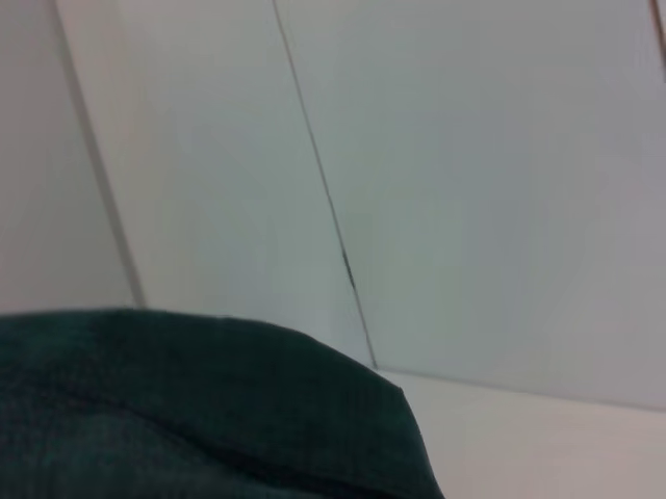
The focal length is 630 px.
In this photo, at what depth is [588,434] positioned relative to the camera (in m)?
0.468

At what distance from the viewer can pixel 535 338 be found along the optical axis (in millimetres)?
519

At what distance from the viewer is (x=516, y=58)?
17.67 inches

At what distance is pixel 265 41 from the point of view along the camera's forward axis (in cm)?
66.1

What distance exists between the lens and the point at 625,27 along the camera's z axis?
38.7 centimetres

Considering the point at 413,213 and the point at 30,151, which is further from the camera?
the point at 30,151

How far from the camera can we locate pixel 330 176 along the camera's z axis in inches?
25.43

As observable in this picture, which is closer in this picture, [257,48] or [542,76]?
[542,76]

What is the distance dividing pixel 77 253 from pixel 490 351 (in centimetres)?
102.1

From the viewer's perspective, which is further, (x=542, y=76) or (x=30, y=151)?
(x=30, y=151)

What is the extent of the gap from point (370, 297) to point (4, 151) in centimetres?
96.8

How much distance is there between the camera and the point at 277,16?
0.634 metres

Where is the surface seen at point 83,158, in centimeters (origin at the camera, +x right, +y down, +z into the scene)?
(-53.8, -19.7, 133.4)

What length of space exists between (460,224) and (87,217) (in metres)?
1.016

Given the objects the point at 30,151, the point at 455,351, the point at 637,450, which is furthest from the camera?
the point at 30,151

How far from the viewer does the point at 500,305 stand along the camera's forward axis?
1.751 ft

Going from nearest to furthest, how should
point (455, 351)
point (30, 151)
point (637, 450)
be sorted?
point (637, 450)
point (455, 351)
point (30, 151)

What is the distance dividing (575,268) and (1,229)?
115.9 cm

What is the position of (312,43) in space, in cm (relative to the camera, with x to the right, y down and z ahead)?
(-2.6, -20.0, 60.5)

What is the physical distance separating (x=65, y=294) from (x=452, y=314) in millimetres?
985

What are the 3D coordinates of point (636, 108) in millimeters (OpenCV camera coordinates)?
(187, -91, 402)

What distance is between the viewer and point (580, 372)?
49.9 cm

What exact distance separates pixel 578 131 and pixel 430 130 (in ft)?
0.421
